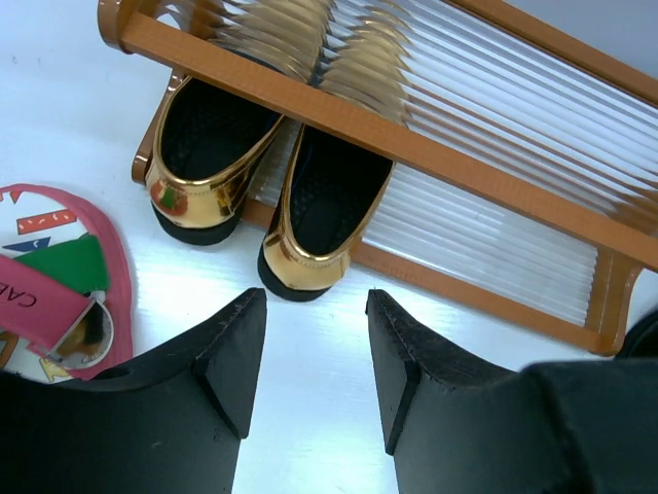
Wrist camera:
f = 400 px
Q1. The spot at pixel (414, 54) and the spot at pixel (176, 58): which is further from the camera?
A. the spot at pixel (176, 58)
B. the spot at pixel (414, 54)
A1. B. the spot at pixel (414, 54)

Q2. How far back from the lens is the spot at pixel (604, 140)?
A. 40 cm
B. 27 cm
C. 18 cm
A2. A. 40 cm

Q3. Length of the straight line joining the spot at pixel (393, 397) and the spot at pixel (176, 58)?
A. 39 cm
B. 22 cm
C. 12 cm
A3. B. 22 cm

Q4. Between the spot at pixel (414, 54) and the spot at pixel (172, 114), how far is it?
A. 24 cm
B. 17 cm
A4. A. 24 cm

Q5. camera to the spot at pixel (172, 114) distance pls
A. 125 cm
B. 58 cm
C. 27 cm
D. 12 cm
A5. C. 27 cm

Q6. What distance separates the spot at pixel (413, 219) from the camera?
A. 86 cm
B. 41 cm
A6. B. 41 cm

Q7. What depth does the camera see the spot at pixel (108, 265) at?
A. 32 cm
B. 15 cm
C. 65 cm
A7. A. 32 cm

